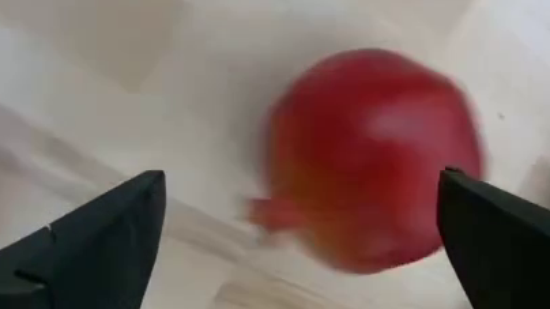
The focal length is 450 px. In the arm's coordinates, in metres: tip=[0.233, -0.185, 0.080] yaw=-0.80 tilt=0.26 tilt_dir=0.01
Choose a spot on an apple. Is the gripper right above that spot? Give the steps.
Apple: at (373, 154)
Where the gripper would land: (253, 125)
Error right in the picture: about 0.036 m
Error up in the picture: about -0.003 m
Picture right, in the arm's axes = (cos(yaw), sin(yaw)) = (cos(-0.80), sin(-0.80)) = (0.697, -0.717)
Picture up, in the arm's axes = (-sin(yaw), cos(yaw)) = (0.717, 0.697)
Move = error right * picture right + error up * picture up = 0.036 * (0.697, -0.717) + (-0.003) * (0.717, 0.697) = (0.023, -0.028) m
Goal = tip + move = (0.233, -0.185) + (0.023, -0.028) = (0.256, -0.213) m
Distance to move = sqrt(0.023^2 + (-0.028)^2) = 0.036 m
Lined up (within 0.02 m)? 0.036 >= 0.02, so no
